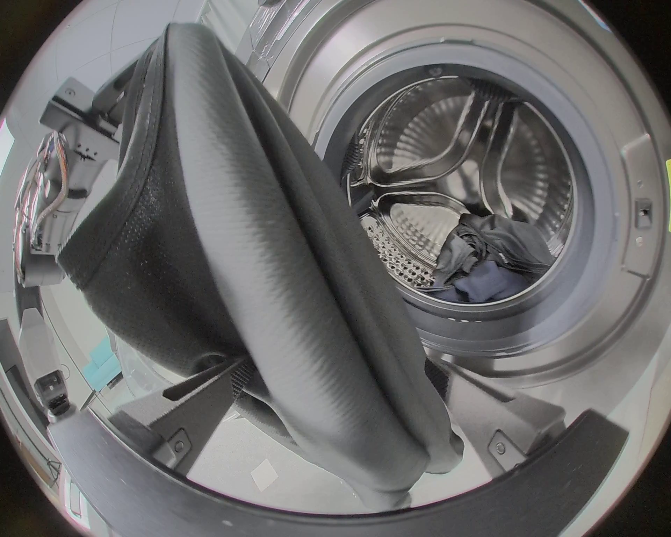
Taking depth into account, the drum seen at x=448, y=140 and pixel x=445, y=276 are 11.1 in apart.
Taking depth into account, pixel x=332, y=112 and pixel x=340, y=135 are 1.1 in apart.
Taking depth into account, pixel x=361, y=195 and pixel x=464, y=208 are 9.9 in apart.
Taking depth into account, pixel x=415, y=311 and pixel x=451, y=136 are 14.0 in apart.
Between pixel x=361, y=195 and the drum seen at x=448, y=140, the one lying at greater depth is pixel x=361, y=195.
